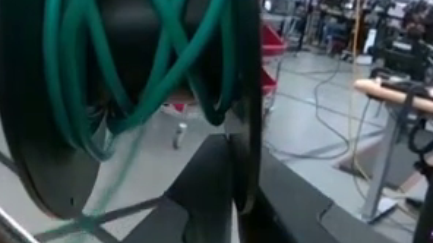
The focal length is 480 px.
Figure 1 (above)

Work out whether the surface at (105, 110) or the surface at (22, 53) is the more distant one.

surface at (105, 110)

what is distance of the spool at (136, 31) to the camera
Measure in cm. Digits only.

10.2

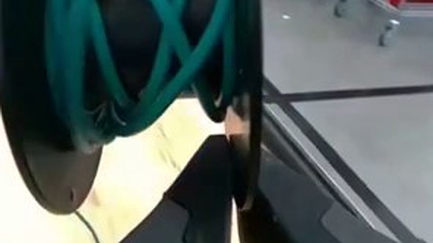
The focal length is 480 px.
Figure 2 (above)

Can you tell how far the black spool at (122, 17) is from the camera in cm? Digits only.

9.6

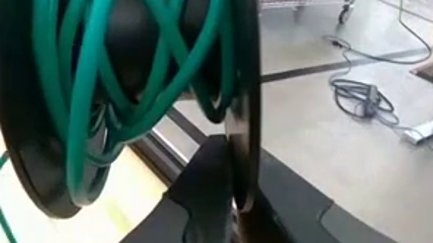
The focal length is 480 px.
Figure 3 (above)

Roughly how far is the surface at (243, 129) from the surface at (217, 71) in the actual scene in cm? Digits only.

2.2

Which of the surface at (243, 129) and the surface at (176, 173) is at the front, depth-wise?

surface at (243, 129)

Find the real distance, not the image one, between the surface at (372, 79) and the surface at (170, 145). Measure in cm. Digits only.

269.2

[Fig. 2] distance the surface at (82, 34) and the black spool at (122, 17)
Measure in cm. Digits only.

0.9

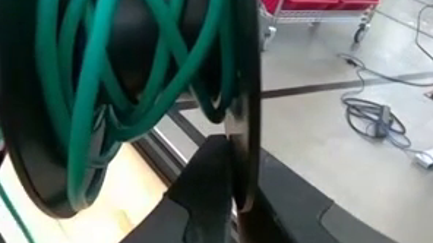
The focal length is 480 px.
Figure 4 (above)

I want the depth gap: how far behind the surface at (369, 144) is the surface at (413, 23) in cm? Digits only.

227.6

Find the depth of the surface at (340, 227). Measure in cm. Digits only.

6.8

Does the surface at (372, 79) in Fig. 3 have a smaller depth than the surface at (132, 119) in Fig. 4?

Nope.

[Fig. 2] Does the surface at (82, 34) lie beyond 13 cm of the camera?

Nope.

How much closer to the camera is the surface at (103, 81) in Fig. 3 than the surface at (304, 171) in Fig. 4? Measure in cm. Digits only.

189.4

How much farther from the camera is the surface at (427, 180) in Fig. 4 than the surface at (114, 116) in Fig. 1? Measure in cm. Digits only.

211.1

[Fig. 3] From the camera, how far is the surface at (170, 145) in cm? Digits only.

45.1

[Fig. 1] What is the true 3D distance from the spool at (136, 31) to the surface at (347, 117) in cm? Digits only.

468.9

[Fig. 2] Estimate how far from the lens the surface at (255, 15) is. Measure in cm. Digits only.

7.5

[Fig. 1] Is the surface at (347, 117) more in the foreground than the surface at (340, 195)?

Nope.

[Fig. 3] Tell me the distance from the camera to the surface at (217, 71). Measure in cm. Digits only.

10.2

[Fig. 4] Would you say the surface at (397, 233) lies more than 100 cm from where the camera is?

Yep.

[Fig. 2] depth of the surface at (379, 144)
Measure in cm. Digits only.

202.0

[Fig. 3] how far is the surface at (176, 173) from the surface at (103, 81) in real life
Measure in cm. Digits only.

32.4

